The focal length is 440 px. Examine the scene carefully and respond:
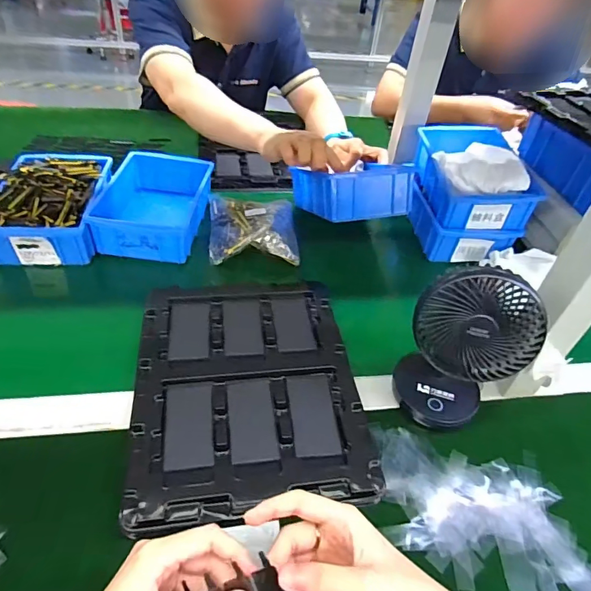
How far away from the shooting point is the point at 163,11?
82.4cm

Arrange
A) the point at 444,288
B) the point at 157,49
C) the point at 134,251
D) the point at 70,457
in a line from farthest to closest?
the point at 157,49, the point at 134,251, the point at 70,457, the point at 444,288

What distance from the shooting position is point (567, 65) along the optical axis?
98.9 centimetres

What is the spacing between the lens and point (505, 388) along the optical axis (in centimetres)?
48.5

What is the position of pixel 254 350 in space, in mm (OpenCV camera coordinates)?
(-45, 60, 483)

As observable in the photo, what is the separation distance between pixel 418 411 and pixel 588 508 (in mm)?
189

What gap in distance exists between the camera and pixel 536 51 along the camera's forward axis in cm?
101.5

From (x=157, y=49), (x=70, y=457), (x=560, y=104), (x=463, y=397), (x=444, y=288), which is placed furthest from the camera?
(x=157, y=49)

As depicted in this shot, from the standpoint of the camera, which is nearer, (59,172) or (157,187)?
(59,172)

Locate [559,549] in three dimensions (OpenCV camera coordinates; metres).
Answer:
(0.229, 0.220, 0.379)

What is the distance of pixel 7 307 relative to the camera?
2.039ft

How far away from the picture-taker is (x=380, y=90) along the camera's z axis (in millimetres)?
1066

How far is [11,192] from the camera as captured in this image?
1.899 feet

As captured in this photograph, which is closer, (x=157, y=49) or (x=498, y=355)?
(x=498, y=355)

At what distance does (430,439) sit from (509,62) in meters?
1.02

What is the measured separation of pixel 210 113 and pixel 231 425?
48.8 centimetres

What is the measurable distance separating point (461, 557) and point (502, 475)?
0.314 ft

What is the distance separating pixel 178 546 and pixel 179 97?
67.8cm

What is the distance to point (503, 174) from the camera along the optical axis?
0.60 metres

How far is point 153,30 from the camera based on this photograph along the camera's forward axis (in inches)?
33.11

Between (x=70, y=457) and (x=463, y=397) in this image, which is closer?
(x=70, y=457)

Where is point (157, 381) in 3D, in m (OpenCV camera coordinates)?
(-0.139, 0.086, 0.441)

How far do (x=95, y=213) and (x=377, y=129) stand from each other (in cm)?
77.2
